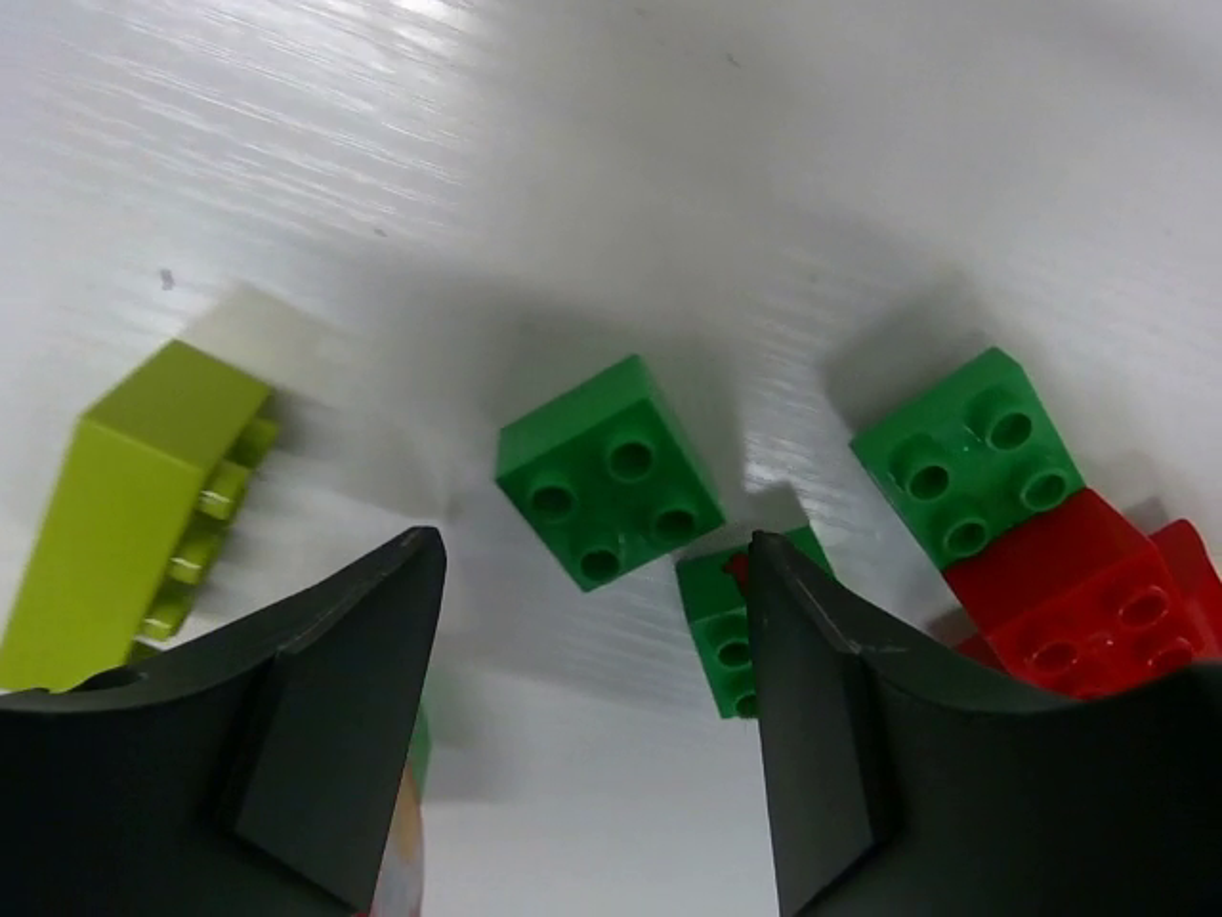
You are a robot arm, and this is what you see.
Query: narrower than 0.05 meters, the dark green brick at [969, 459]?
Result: Yes
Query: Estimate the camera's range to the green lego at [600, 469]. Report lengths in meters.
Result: 0.13
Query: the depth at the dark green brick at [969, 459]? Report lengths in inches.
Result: 5
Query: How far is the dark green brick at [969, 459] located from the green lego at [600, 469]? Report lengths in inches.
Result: 3
